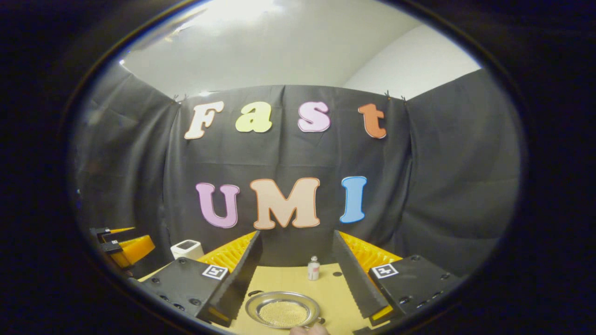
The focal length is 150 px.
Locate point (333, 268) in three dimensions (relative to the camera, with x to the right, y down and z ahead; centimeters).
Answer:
(21.9, 69.6, 74.5)

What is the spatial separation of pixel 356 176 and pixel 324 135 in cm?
33.4

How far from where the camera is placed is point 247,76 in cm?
173.3

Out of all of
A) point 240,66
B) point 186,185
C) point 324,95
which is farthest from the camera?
point 240,66

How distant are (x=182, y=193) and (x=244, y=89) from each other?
911mm

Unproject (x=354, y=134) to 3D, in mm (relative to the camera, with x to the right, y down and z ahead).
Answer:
(346, -259, 863)

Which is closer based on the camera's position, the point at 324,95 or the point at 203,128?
the point at 203,128

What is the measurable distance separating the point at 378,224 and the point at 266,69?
97.18 inches

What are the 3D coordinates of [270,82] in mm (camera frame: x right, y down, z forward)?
(-456, -1640, 1995)

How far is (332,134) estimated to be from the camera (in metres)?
0.859

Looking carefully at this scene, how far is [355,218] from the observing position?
2.669 ft

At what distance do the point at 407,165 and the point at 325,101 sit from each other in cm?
74.7

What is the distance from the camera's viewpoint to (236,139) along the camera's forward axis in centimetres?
81.5

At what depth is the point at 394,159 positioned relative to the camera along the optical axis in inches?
32.74

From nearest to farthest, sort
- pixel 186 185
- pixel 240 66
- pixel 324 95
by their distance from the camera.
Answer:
pixel 186 185, pixel 324 95, pixel 240 66

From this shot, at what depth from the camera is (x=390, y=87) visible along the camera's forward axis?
3.730ft

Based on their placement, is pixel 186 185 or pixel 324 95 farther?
pixel 324 95

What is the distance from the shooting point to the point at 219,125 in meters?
0.812

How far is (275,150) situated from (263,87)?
553 mm

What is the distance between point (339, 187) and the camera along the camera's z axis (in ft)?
2.713

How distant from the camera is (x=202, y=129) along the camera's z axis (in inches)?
31.44

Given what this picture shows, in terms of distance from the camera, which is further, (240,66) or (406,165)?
(240,66)

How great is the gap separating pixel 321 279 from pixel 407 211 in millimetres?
720
